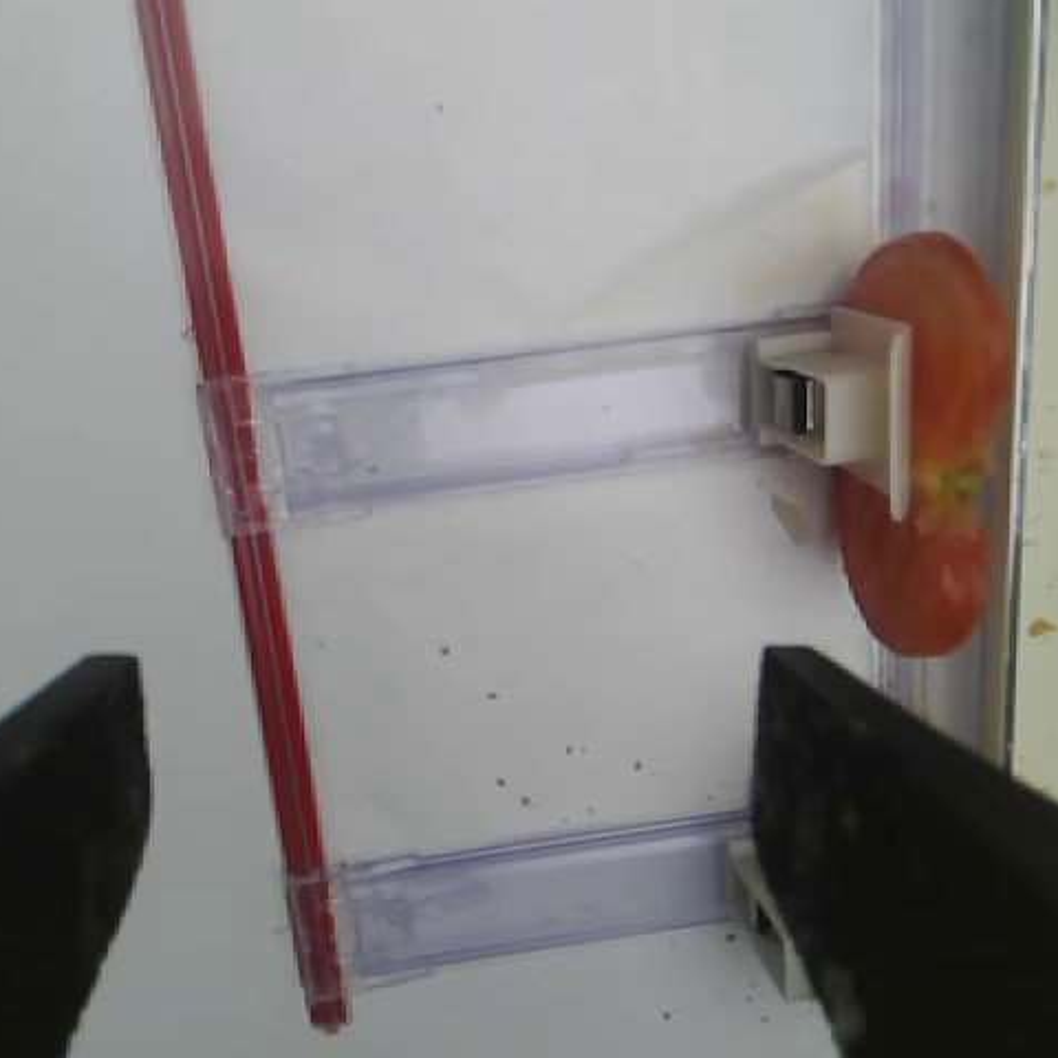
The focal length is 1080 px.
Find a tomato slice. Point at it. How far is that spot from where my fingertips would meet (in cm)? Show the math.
Where the fingertips would meet: pixel (454, 726), depth ~ 12.1 cm
Tomato slice: pixel (920, 571), depth ~ 23.3 cm
Forward = object depth - fingertip depth = 23.3 - 12.1 = 11.2 cm
Right of the fingertips ~ 10.1 cm
Down from the fingertips ~ -0.8 cm
Straight-line distance = sqrt(forward**2 + right**2 + down**2) = sqrt(11.2**2 + 10.1**2 + (-0.8)**2) = 15.1 cm
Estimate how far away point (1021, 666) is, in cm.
29.5
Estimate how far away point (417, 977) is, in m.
0.31
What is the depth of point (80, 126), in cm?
24.2
